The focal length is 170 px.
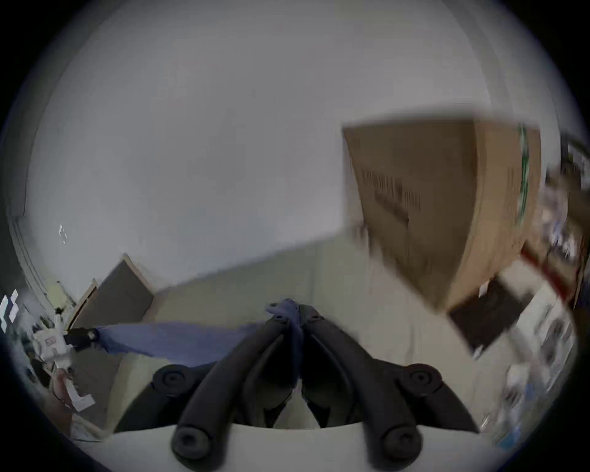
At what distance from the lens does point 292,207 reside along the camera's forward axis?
0.80 metres

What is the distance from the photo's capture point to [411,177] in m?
0.34

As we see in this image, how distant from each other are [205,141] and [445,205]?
0.84 metres

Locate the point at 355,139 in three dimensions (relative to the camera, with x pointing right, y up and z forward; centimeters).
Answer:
(22.7, 35.8, 56.1)

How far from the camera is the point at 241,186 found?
73.3 cm

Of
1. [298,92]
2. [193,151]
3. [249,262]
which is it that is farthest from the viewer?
[249,262]

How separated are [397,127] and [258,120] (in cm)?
53.7

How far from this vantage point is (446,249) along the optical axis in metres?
0.28

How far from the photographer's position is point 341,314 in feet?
1.52

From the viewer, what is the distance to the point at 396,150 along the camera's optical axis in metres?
0.35

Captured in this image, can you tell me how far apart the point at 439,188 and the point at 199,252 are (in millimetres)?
1039

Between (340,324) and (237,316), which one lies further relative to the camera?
(237,316)

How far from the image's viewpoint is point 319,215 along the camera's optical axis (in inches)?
32.79

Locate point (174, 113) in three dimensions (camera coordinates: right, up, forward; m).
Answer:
(-0.536, 0.546, 0.527)

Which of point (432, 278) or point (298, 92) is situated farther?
point (298, 92)

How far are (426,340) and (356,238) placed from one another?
0.51 m

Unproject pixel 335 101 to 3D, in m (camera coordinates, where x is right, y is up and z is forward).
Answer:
(0.170, 0.565, 0.578)

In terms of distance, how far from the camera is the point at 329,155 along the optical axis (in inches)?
27.43

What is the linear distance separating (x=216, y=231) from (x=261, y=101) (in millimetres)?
640

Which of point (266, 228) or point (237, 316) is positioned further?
point (266, 228)

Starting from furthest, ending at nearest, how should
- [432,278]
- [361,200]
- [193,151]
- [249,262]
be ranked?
[249,262], [361,200], [193,151], [432,278]

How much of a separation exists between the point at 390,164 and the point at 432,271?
30.6 cm

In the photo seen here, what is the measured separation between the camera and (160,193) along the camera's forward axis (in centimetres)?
69.6
